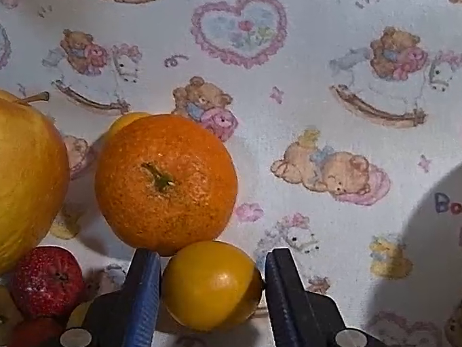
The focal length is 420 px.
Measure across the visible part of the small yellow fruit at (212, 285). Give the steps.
Real size: about 2.7 cm
Endpoints: (212, 240), (212, 330)
Apparent size = 330 - 240 = 90 px
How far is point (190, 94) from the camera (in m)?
0.179
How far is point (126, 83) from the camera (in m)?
0.183
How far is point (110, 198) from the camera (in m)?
0.133
